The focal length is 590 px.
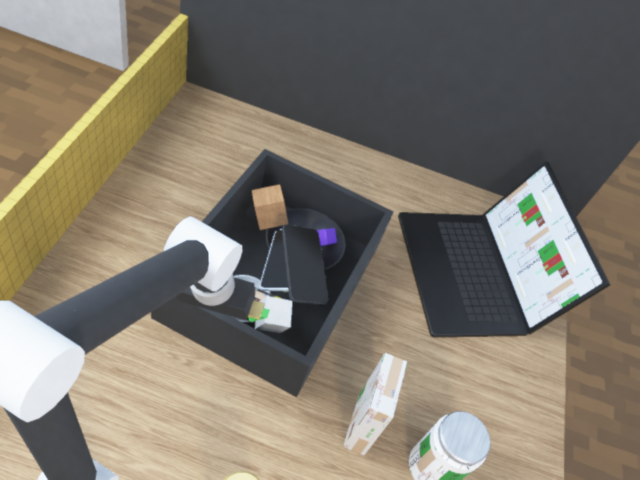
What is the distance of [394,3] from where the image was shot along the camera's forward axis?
120.2cm

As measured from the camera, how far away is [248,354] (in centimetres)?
100.4

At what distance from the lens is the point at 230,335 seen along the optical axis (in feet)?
3.236

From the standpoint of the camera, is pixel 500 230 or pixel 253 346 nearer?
pixel 253 346

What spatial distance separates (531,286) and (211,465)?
72.9 centimetres

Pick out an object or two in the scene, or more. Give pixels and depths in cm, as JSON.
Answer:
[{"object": "jar", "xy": [450, 448], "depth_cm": 87.7}, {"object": "phone", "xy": [304, 265], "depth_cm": 108.3}]

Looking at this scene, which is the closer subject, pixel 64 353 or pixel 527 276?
pixel 64 353

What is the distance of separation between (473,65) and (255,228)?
1.890 ft

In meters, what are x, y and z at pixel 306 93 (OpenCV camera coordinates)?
(-0.033, -0.353, 1.423)

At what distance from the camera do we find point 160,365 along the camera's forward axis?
3.348 feet

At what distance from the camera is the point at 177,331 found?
1062mm

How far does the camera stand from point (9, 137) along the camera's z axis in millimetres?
2206

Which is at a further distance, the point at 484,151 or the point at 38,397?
the point at 484,151

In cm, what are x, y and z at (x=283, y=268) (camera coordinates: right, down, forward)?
(-6.8, 5.3, 109.7)

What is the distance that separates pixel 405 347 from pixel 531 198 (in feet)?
1.459

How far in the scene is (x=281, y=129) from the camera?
4.802 ft

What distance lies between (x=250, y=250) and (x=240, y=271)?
0.057m

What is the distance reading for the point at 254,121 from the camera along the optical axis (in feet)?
4.796
